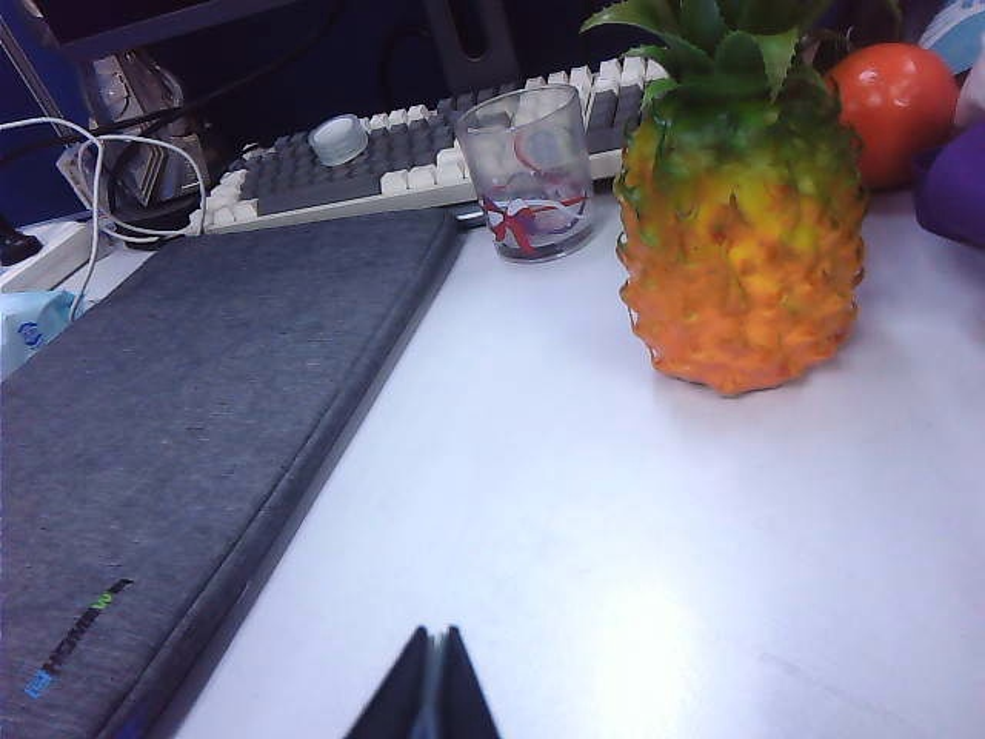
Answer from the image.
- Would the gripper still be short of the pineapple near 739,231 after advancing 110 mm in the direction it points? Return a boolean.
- true
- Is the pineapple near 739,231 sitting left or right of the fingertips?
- Pretty sure it's right.
